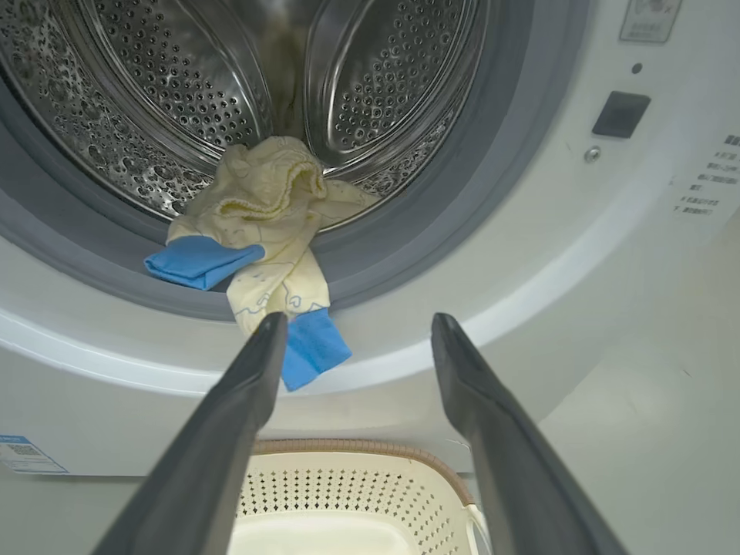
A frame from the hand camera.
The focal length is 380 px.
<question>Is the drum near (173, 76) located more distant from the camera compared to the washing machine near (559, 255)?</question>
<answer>Yes</answer>
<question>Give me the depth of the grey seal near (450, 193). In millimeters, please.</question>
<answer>226</answer>
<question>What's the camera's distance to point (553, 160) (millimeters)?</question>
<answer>211</answer>
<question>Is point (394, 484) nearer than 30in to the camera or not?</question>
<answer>Yes</answer>
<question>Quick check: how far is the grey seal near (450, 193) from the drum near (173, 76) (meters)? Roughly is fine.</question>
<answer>0.46</answer>
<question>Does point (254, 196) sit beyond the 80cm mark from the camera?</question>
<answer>No</answer>
